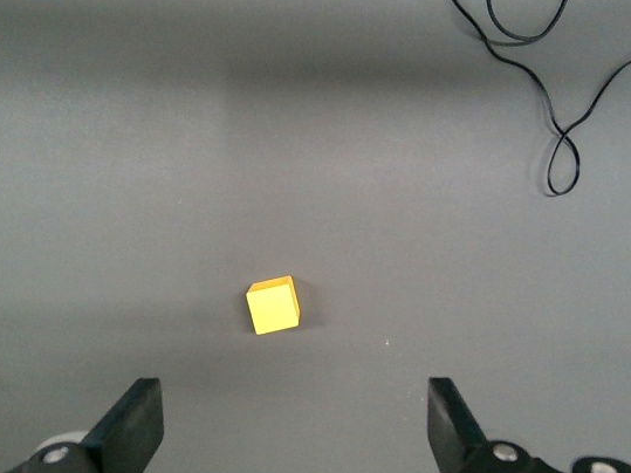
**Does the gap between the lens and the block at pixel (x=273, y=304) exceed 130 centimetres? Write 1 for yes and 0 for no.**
0

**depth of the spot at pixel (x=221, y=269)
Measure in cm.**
55.6 centimetres, roughly.

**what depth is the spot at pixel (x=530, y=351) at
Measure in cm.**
I'd estimate 57.5 centimetres.

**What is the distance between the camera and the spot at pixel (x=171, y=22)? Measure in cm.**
It's 52.6 centimetres away.

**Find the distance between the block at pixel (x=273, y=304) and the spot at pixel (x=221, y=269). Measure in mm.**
I'd say 87 millimetres.

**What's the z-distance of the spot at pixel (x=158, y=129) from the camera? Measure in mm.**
About 537 millimetres.

